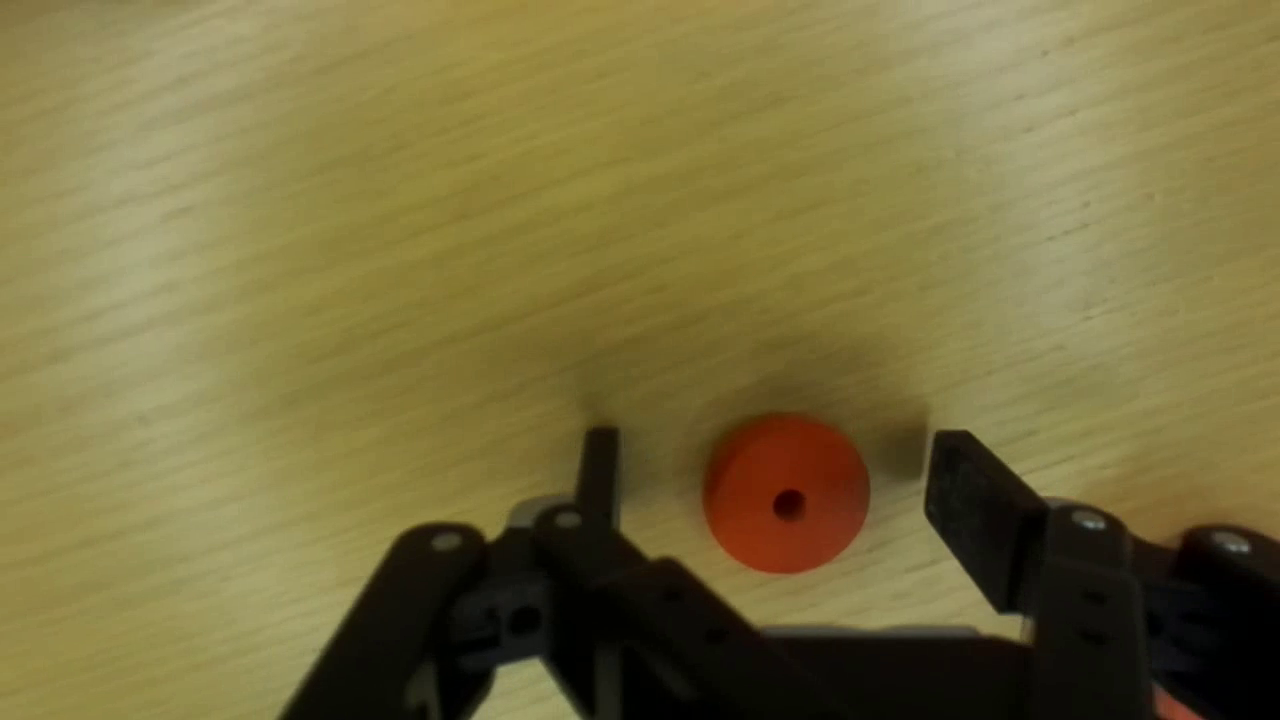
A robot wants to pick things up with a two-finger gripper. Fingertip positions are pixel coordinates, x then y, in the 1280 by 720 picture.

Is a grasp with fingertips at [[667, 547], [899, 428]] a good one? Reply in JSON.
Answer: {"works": true}

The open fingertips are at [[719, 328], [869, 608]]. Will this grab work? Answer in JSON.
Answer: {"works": true}

